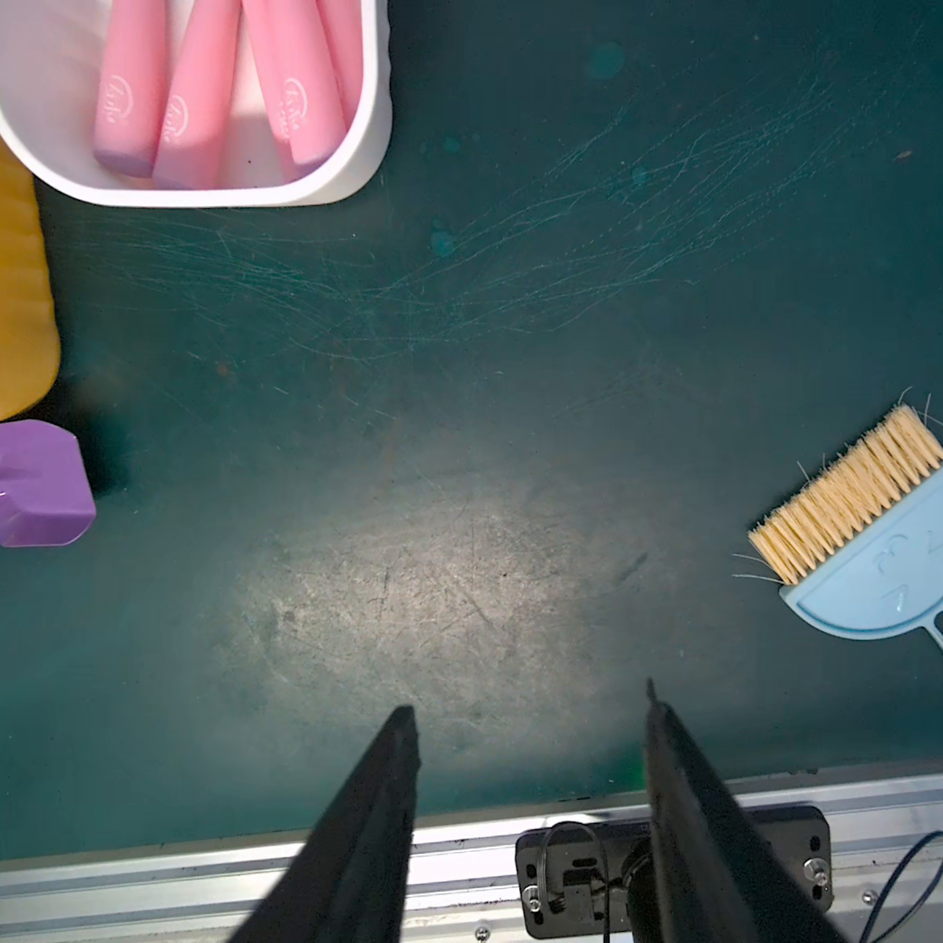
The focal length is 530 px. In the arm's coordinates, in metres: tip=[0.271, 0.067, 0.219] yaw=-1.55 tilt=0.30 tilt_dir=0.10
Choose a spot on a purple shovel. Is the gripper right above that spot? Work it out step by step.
Purple shovel: pixel (20, 476)
Going straight down, the gripper lands at: (533, 475)
Error right in the picture ≈ -0.290 m
Error up in the picture ≈ -0.001 m
Picture right, in the arm's axes = (cos(yaw), sin(yaw)) = (cos(-1.55), sin(-1.55)) = (0.021, -1.000)
Picture up, in the arm's axes = (-sin(yaw), cos(yaw)) = (1.000, 0.021)
Move = error right * picture right + error up * picture up = -0.290 * (0.021, -1.000) + (-0.001) * (1.000, 0.021) = (-0.007, 0.290) m
Goal = tip + move = (0.271, 0.067) + (-0.007, 0.290) = (0.264, 0.357) m
Distance to move = sqrt((-0.007)^2 + 0.290^2) = 0.290 m
Lined up (within 0.02 m)? 0.290 >= 0.02, so no
